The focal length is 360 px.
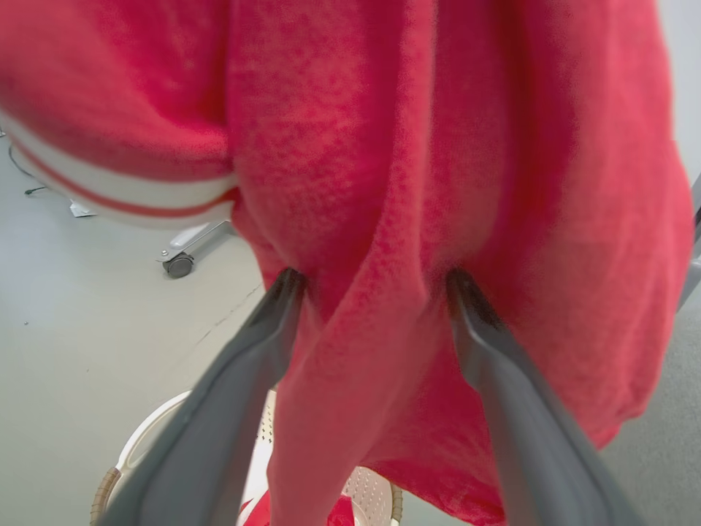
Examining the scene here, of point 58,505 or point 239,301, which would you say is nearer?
point 58,505

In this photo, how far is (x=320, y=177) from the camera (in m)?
0.089

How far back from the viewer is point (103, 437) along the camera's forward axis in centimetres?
58.6

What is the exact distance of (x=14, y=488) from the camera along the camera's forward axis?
1.733ft

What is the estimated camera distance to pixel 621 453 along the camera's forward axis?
1.117 feet

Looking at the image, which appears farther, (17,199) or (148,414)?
(17,199)

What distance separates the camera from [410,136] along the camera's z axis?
0.264ft

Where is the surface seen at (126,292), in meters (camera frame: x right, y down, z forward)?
(-0.512, 0.068, 0.847)

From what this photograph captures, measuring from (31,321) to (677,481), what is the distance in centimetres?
107.7

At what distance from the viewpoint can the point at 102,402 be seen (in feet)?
2.083

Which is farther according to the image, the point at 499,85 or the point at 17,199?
the point at 17,199

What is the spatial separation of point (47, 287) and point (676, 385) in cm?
116.0

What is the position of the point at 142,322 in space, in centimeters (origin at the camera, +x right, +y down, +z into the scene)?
(-43.5, 12.5, 77.6)

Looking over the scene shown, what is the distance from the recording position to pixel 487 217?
0.094 meters

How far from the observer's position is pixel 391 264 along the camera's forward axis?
3.42 inches

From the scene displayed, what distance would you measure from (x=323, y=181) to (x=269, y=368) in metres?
0.046

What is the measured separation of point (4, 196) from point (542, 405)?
164.7cm

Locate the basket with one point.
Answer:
(133, 454)
